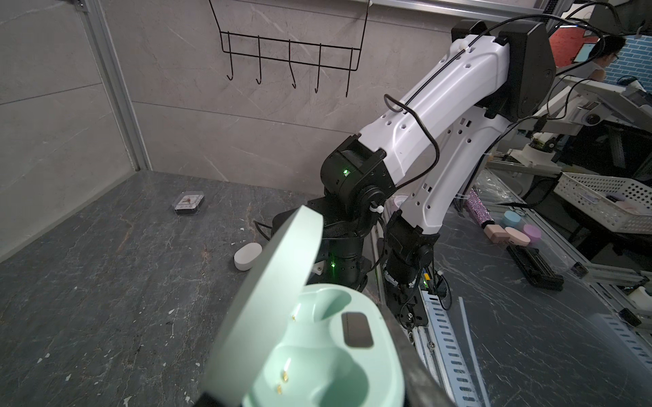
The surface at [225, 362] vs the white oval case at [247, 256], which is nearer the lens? the surface at [225, 362]
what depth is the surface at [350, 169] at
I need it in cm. approx. 25.9 cm
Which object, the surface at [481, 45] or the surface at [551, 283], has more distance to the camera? the surface at [551, 283]
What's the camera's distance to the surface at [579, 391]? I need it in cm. approx. 36.1 cm
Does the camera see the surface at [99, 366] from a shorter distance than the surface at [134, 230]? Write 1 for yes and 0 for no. 1
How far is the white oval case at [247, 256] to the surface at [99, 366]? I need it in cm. approx. 23.8 cm
